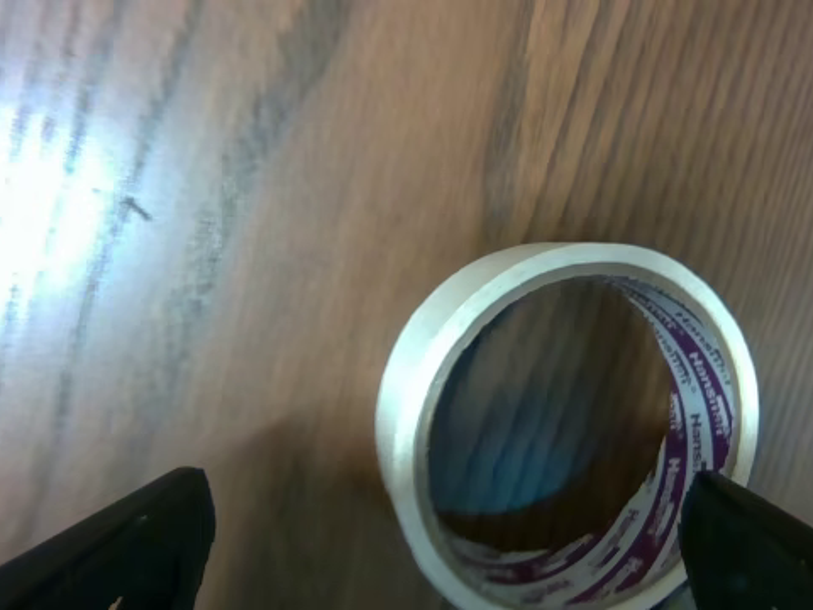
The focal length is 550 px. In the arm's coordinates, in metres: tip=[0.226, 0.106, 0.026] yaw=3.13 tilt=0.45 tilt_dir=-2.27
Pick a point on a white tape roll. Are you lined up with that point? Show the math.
White tape roll: pixel (617, 570)
Going straight down, the gripper lands at: (410, 459)
Offset right in the image ≈ 0.054 m
Offset up in the image ≈ -0.037 m
Image right, in the arm's axes = (cos(yaw), sin(yaw)) = (cos(3.13), sin(3.13)) = (-1.000, 0.012)
Image up, in the arm's axes = (-sin(yaw), cos(yaw)) = (-0.012, -1.000)
Move = offset right × image right + offset up × image up = 0.054 × (-1.000, 0.012) + (-0.037) × (-0.012, -1.000) = (-0.054, 0.038) m
Target = tip + move = (0.226, 0.106) + (-0.054, 0.038) = (0.172, 0.144) m
Distance to move = √((-0.054)² + 0.038²) = 0.066 m
Lined up (within 0.02 m)? 0.066 ≥ 0.02, so no
